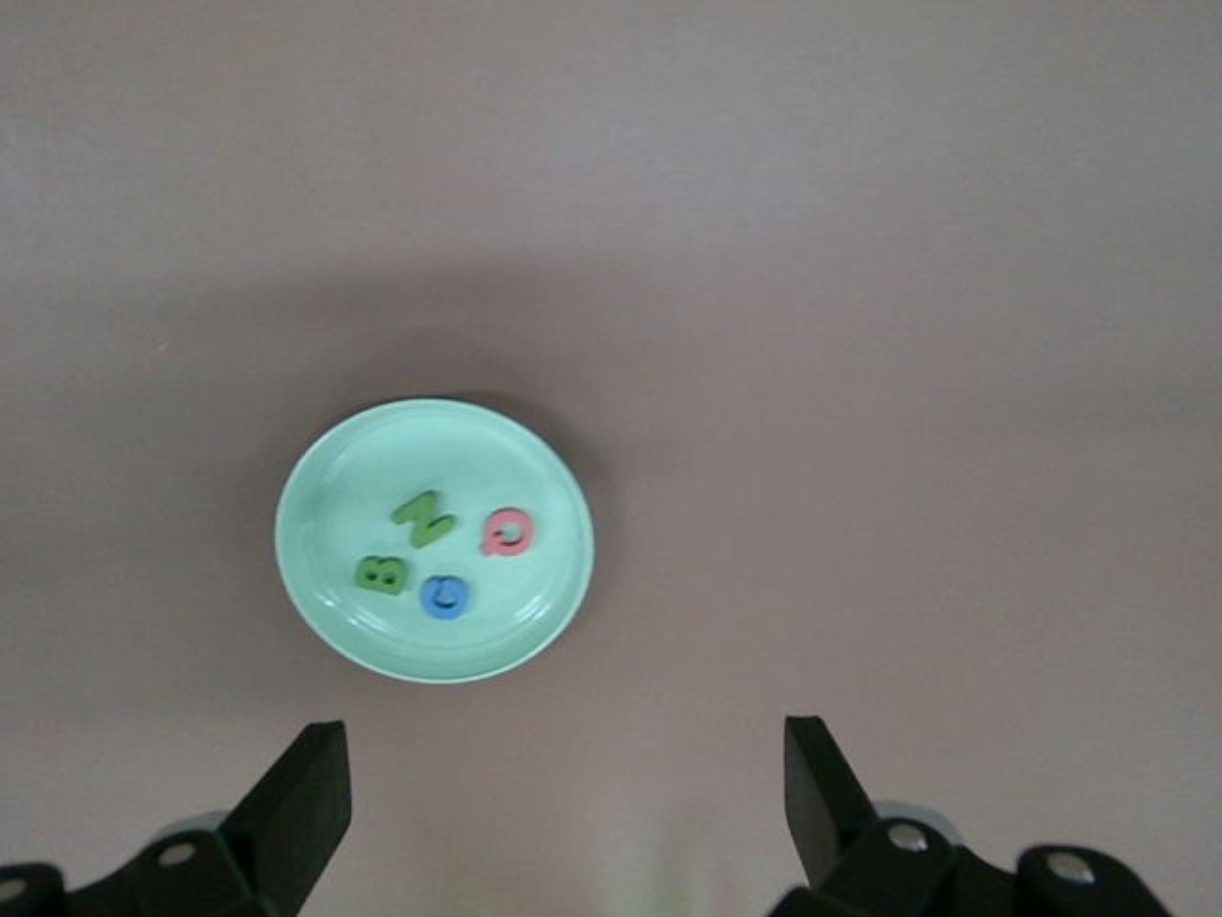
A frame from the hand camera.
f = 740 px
Query: Would you mind estimating how wide the pale mint plate at pixel column 434, row 533 is?
[A] 43.3 cm
[B] 94.3 cm
[C] 19.9 cm
Result: C
Query: How far away does the pale mint plate at pixel column 434, row 533 sit from the point where this was shot?
[A] 229.0 cm
[B] 48.3 cm
[C] 105.2 cm
Result: B
